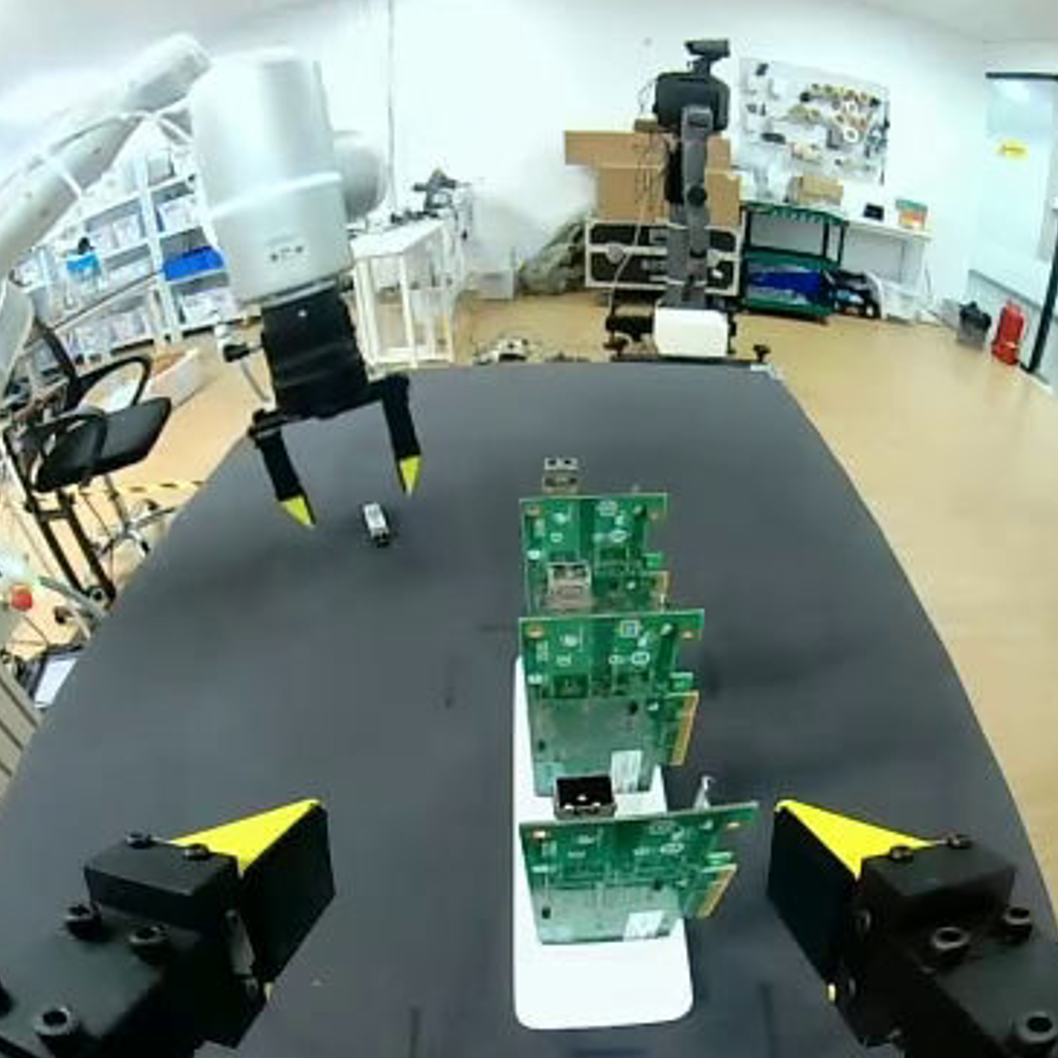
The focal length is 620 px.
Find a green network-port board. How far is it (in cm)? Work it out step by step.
Position in the image: (589, 560)
Edges: (526, 555), (650, 551)
Apparent span = √((650 - 526)² + (555 - 551)²) = 124 px
Physical span ≈ 5.7 cm
Distance from the camera = focal length × physical span / apparent span = 620 × 5.7 / 124 = 28.5 cm
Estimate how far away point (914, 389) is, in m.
2.641
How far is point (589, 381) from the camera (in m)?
0.721
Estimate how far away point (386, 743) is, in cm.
34.3
